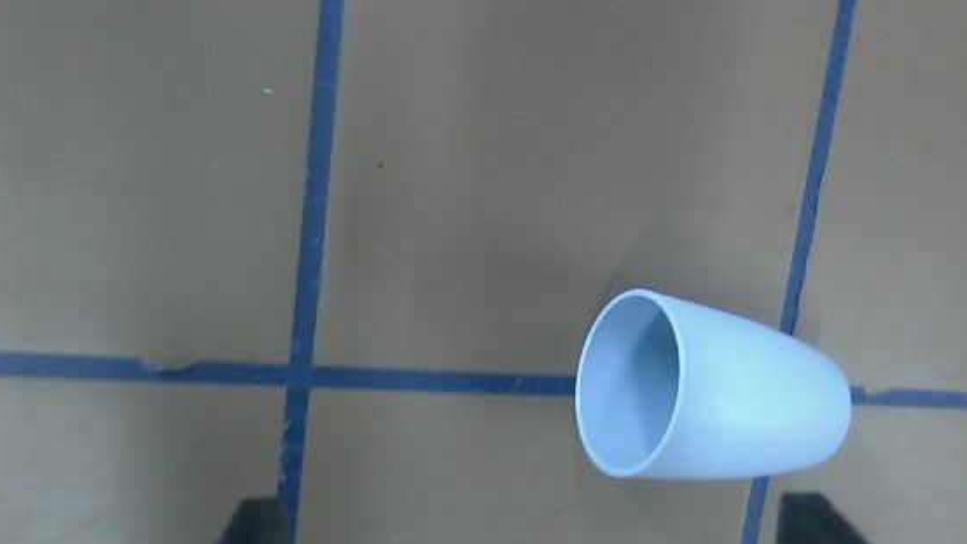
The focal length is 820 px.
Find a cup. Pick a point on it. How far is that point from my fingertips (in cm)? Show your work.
Where the fingertips would meet: pixel (529, 517), depth ~ 15.9 cm
Cup: pixel (691, 390), depth ~ 31.8 cm
Forward = object depth - fingertip depth = 31.8 - 15.9 = 15.9 cm
Right of the fingertips ~ 7.4 cm
Down from the fingertips ~ -1.1 cm
Straight-line distance = sqrt(forward**2 + right**2 + down**2) = sqrt(15.9**2 + 7.4**2 + (-1.1)**2) = 17.6 cm
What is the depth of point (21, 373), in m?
0.324
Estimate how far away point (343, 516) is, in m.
0.369
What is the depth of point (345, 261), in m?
0.349
